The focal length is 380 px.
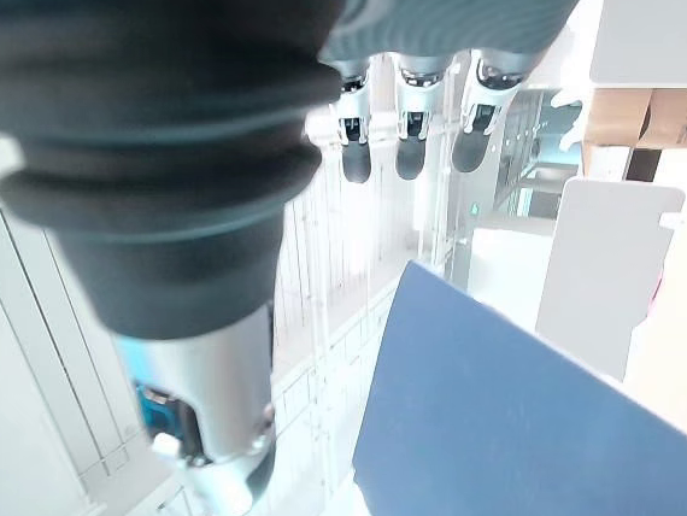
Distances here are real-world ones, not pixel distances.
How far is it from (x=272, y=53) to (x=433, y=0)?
33 millimetres

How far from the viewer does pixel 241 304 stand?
0.201 ft

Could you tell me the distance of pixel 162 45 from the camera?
44mm

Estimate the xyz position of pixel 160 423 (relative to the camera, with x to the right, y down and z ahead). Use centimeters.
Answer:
(-3.2, 2.9, 6.5)

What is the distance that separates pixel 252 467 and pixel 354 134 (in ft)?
0.488

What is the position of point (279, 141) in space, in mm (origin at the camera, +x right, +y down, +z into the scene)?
(-9, -17, 56)

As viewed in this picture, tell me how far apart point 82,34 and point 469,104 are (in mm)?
138

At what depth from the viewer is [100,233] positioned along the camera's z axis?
48mm

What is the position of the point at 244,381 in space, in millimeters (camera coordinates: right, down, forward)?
(-18, 22, 67)

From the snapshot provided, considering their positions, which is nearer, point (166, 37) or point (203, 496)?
point (166, 37)

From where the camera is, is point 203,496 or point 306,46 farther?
point 203,496

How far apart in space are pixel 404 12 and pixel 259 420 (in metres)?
0.078

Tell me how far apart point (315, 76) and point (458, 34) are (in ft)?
0.120

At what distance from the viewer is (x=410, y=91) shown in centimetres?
14.9

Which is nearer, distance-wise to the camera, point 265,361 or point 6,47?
point 6,47

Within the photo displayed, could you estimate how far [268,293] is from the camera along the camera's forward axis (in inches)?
2.59

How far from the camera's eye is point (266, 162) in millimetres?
54

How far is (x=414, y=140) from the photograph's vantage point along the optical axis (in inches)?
7.24

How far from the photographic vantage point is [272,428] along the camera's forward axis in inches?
3.07

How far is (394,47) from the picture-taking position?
0.258 feet
